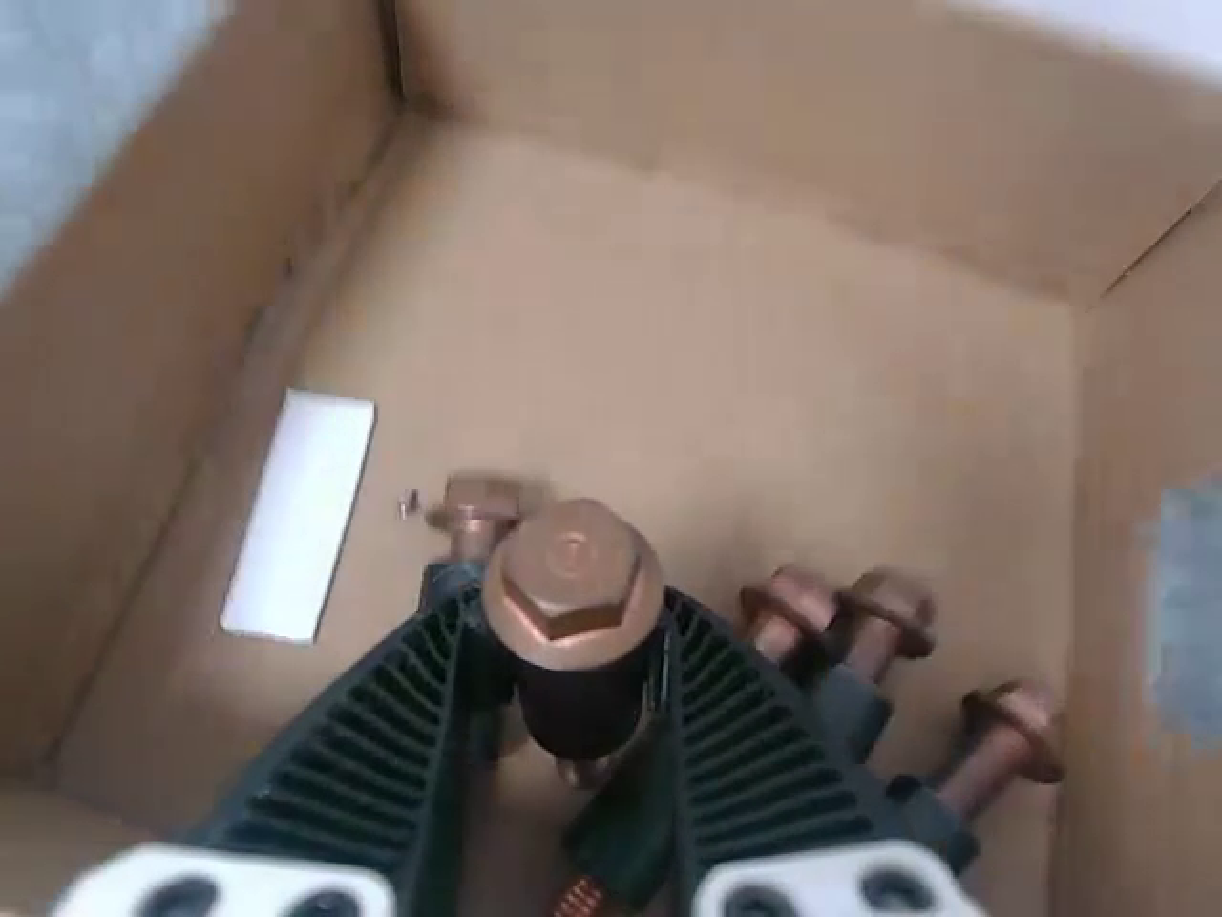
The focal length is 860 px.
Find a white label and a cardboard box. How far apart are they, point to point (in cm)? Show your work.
White label: at (298, 512), depth ≈ 17.7 cm
Cardboard box: at (631, 308), depth ≈ 21.0 cm
Difference across the image ≈ 8.3 cm
Depth difference = 21.0 - 17.7 = 3.3 cm
Total distance = √(difference across the image² + depth difference²) = √(8.3² + 3.3²) = 8.9 cm
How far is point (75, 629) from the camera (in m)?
0.155
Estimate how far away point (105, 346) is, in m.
0.143
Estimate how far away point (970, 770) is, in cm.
16.3
